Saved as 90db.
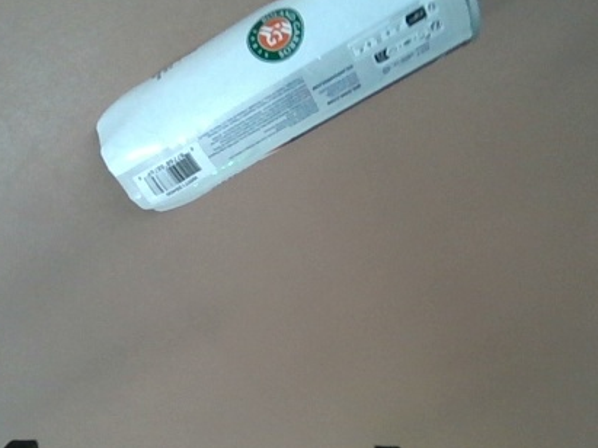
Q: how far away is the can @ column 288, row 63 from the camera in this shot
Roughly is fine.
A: 30 centimeters
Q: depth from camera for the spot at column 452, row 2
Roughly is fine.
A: 29 centimeters
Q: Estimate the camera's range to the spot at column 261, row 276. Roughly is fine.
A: 43 centimeters
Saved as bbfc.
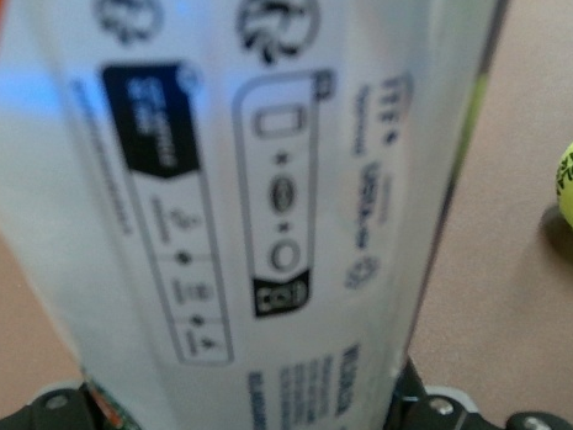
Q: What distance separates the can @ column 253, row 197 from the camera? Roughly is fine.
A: 5 centimeters
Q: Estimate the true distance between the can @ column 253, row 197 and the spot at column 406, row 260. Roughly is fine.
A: 3 centimeters
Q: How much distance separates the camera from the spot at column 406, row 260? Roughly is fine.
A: 7 centimeters
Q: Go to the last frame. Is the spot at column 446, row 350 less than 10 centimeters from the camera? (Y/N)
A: N
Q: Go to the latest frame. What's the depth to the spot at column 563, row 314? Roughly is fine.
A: 23 centimeters
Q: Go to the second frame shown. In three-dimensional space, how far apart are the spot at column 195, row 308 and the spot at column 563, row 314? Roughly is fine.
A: 23 centimeters
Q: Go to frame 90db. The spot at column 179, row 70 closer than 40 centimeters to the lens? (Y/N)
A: Y
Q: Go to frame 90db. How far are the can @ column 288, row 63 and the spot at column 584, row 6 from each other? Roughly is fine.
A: 20 centimeters
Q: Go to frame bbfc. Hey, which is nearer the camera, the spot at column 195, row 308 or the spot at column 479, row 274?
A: The spot at column 195, row 308
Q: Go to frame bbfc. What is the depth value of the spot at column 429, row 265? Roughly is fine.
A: 24 centimeters
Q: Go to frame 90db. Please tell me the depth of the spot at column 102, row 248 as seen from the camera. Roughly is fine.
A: 41 centimeters
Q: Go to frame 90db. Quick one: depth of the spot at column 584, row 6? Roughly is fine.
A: 37 centimeters
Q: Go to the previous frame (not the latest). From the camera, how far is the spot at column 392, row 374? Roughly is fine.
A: 47 centimeters
